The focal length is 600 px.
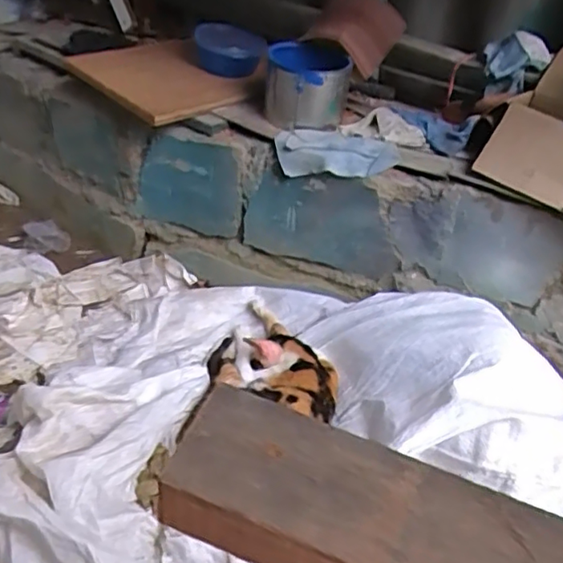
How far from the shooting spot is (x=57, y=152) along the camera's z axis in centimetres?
135.9

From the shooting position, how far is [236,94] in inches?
46.56

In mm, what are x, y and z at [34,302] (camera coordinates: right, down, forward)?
(-488, 42, 1179)

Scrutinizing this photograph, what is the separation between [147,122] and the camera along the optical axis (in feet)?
3.683

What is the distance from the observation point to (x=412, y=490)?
235 mm

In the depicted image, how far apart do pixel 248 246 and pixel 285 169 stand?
19.5 centimetres

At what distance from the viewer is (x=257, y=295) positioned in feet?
3.926

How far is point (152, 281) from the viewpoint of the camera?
1263 millimetres

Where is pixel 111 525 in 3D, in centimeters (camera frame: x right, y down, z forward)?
(-22.2, 31.9, 78.0)

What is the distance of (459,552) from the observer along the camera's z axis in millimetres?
218

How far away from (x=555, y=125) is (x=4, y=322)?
101.8 cm

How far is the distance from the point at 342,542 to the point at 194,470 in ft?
0.207

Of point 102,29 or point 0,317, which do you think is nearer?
point 0,317

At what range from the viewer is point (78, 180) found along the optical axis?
131.7 cm

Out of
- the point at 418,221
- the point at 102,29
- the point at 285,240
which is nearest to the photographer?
the point at 418,221

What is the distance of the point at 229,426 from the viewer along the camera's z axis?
0.248 meters

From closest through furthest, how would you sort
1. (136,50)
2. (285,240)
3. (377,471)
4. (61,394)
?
(377,471) → (61,394) → (285,240) → (136,50)

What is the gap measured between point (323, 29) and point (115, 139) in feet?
1.518

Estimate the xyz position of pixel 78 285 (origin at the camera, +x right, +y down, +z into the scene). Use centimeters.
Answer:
(-42.9, 0.8, 126.7)

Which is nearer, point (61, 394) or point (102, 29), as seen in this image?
point (61, 394)

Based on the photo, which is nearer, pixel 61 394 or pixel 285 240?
pixel 61 394

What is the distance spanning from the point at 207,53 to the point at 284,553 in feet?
3.784

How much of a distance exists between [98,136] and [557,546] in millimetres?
1197
